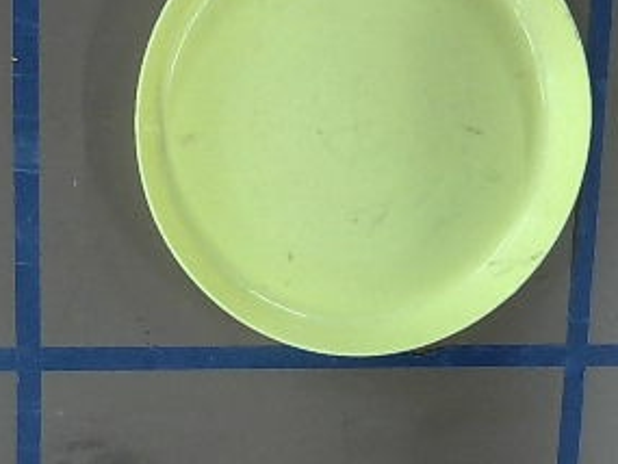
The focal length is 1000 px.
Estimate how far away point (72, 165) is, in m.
0.402
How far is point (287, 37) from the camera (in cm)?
40.2
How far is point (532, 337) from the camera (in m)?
0.438
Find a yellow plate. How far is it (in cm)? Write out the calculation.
Pixel: (365, 85)
Edges: (135, 118), (588, 118)
Size in pixels = 588 - 135 = 453 px
True size ≈ 18.6 cm
Depth = focal length × true size / size in pixels = 1000 × 18.6 / 453 = 41.1 cm
